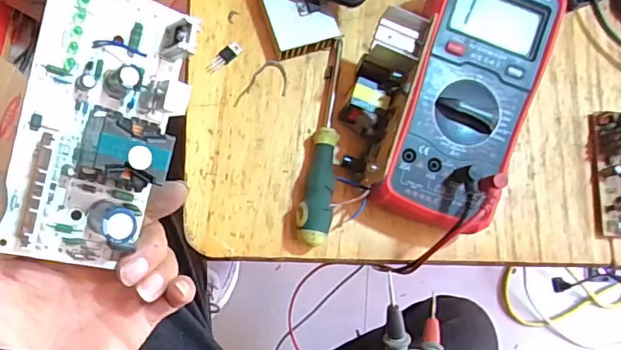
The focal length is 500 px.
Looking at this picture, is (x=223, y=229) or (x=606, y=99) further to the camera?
(x=606, y=99)

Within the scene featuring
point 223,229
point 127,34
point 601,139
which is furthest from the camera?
point 601,139

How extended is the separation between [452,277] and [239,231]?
0.649 metres

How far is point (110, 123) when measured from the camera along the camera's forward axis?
9.03 inches

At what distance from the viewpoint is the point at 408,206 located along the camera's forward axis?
34.9 cm

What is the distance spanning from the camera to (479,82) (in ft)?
1.189

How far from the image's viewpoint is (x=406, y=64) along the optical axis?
351 mm

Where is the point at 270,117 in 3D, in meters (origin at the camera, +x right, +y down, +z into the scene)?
(-0.031, -0.042, 0.378)

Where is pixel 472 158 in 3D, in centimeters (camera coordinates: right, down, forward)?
(10.8, -1.0, 35.5)

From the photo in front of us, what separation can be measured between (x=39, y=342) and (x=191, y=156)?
0.531 ft

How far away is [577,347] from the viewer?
0.968m

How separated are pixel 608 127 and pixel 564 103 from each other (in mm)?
36

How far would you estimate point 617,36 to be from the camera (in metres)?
0.442

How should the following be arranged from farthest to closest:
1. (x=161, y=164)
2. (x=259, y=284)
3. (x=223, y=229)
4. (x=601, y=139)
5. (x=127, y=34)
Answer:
(x=259, y=284) > (x=601, y=139) > (x=223, y=229) > (x=127, y=34) > (x=161, y=164)

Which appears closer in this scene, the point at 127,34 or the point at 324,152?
the point at 127,34

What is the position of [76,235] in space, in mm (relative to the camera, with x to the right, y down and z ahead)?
(-127, 32, 257)

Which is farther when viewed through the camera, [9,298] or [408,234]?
[408,234]

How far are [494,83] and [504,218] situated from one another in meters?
0.103

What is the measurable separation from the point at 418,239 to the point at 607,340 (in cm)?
73.4

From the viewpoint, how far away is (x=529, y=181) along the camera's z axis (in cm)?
40.4

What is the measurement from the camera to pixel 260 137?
37.3 cm

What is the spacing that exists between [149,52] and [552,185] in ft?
1.025

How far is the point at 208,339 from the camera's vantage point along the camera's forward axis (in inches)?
17.04
